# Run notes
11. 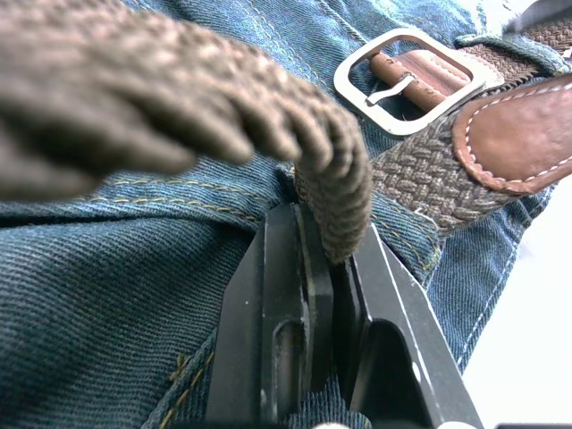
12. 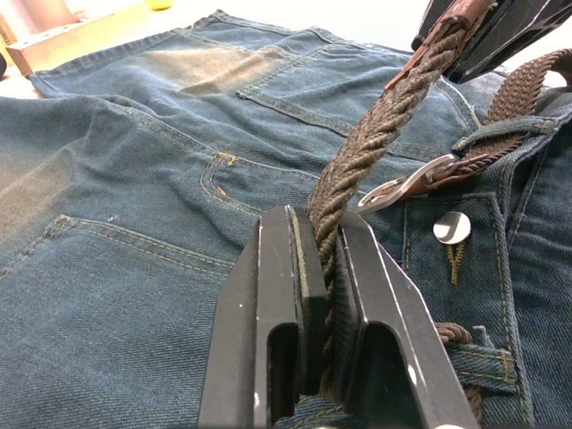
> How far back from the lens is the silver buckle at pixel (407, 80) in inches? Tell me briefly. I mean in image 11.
4.9 inches, roughly.
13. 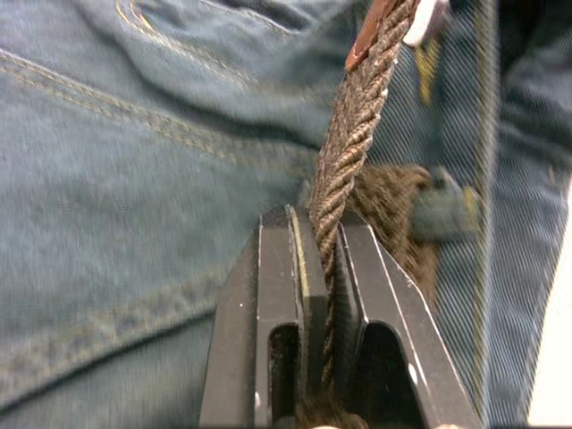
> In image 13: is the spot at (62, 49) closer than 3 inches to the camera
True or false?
False
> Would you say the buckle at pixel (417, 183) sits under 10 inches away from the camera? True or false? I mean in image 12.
True
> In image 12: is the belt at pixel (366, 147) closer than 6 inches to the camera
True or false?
True
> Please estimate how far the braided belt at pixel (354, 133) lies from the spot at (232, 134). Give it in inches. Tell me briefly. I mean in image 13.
Best guess: 3.2 inches.
